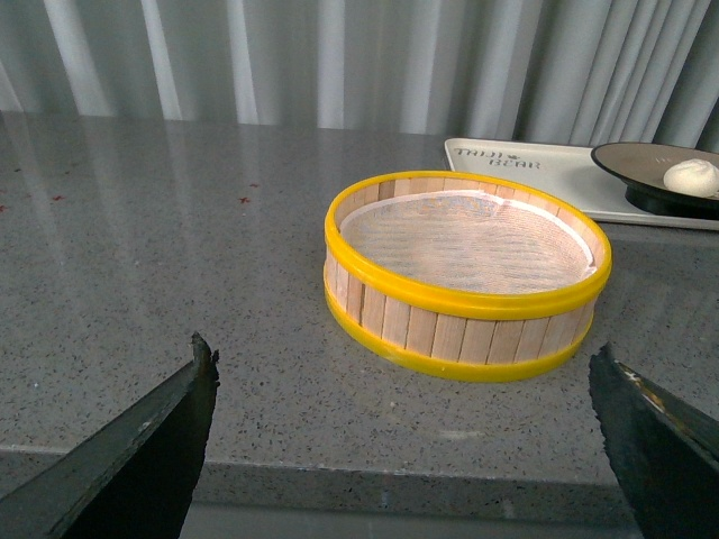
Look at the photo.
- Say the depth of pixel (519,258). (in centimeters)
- 38 cm
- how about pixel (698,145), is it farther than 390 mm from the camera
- yes
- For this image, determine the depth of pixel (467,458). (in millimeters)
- 248 mm
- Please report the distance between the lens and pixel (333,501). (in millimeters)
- 250 mm
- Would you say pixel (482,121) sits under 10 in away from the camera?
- no
